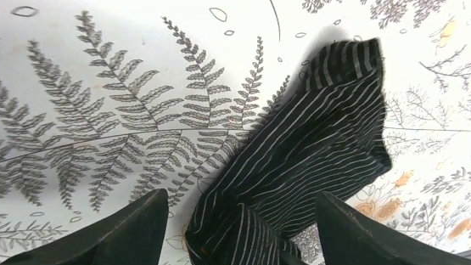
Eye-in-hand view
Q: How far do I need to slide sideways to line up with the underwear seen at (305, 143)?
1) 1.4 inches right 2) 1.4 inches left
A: 1)
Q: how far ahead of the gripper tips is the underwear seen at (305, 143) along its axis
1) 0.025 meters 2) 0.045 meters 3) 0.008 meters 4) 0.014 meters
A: 2)
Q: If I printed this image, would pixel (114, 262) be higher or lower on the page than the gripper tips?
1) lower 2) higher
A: 1)
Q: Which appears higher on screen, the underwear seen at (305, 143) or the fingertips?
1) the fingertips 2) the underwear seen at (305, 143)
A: 2)
